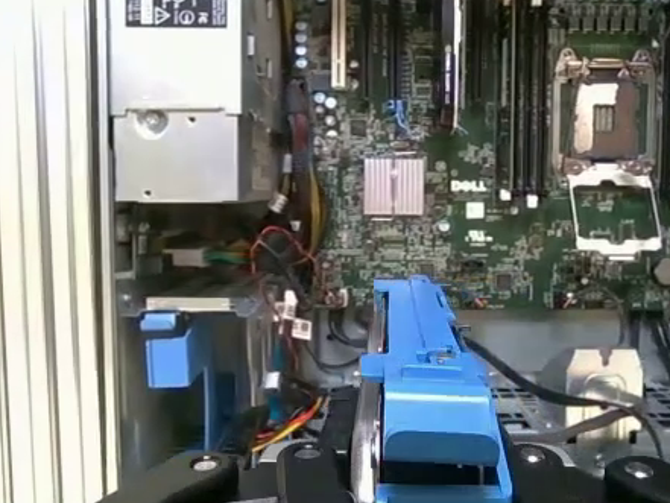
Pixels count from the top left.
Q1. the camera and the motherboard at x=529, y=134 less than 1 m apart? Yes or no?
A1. Yes

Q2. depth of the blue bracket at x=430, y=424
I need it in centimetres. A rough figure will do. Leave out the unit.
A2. 9

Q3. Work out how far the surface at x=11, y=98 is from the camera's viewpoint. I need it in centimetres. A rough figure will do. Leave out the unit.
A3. 47

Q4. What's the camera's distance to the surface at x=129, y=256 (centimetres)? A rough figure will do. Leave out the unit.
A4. 33

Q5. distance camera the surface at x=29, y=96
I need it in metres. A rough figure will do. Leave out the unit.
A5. 0.47

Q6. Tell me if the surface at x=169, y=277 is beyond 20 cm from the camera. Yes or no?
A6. Yes

